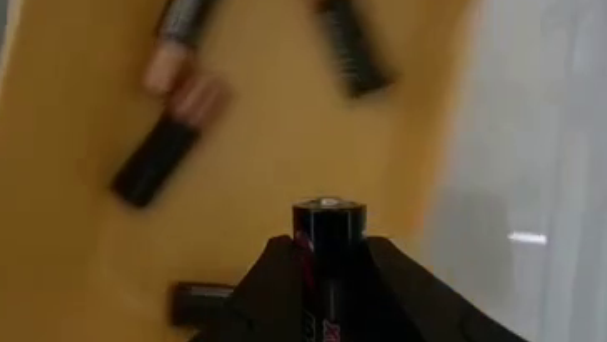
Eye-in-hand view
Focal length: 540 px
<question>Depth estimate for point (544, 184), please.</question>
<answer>16.5 centimeters from the camera.</answer>
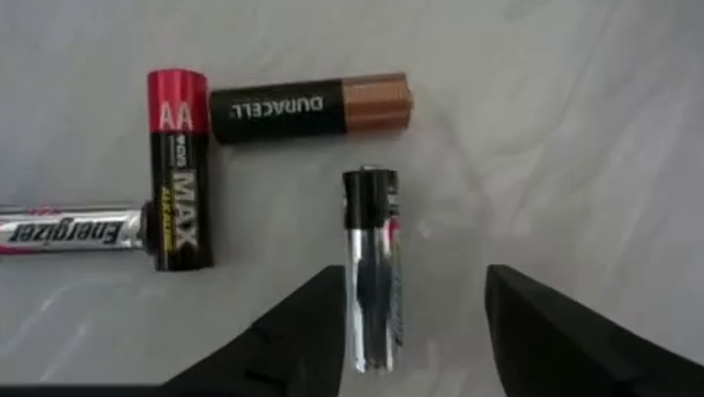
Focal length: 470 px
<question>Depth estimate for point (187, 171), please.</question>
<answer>11.2 centimeters from the camera.</answer>
